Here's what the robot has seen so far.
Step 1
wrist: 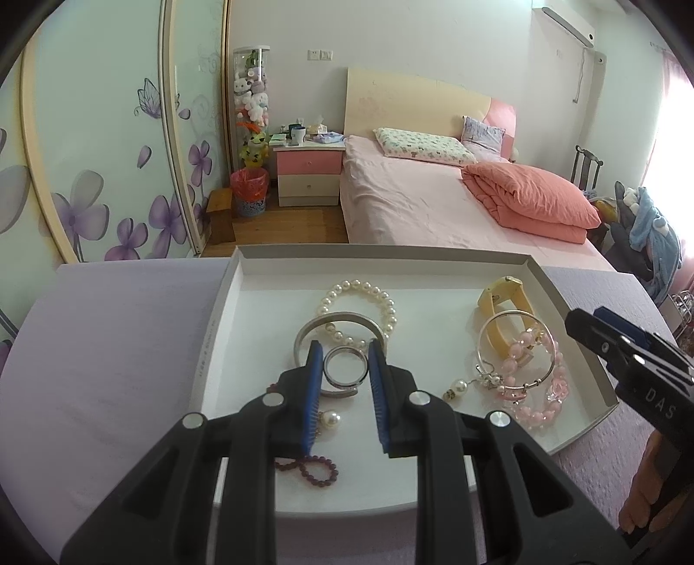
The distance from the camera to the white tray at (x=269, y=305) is 8.8 in.
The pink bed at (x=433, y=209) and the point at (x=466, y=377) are 39.2 in apart.
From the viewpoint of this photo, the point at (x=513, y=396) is 6.2 in away.
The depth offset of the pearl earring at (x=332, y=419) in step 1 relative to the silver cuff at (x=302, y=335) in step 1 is -1.4 in.
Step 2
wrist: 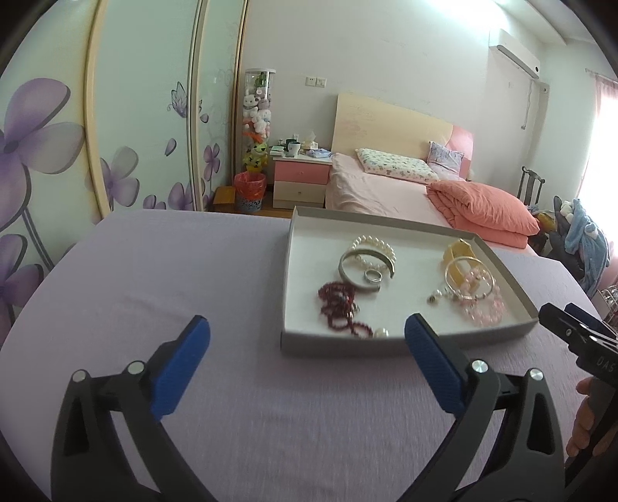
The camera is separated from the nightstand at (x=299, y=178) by 72.5 in.
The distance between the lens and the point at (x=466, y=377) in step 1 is 7.3 in.
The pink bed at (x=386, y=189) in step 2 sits 56.2 in from the camera.
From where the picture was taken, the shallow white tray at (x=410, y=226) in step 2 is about 13.7 in away.
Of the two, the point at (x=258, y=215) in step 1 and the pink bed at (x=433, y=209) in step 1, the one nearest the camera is the pink bed at (x=433, y=209) in step 1.
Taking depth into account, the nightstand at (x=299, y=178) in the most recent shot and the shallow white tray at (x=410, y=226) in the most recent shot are 63.4 in apart.
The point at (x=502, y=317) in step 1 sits 8.7 in from the camera.
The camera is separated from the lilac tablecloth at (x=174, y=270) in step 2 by 9.6 in.
